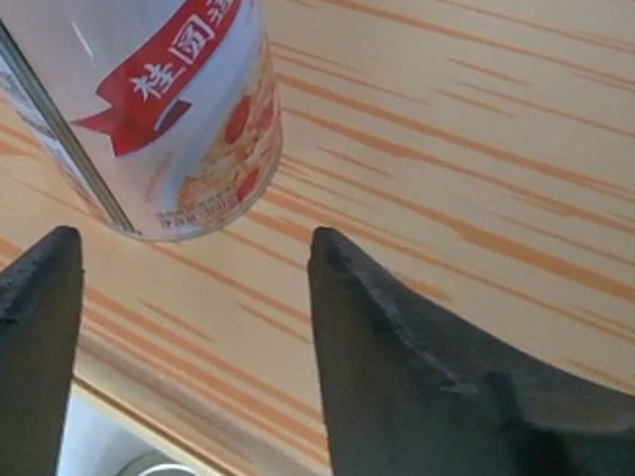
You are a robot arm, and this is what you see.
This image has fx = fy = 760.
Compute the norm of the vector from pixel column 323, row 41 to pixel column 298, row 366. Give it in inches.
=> 3.9
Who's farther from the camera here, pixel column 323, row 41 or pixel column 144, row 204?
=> pixel column 323, row 41
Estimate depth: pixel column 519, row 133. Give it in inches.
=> 8.3
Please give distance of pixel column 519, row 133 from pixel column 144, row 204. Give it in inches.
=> 4.0
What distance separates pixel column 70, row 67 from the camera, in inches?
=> 5.2
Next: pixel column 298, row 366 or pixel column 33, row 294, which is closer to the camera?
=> pixel column 33, row 294
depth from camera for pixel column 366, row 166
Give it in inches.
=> 8.3
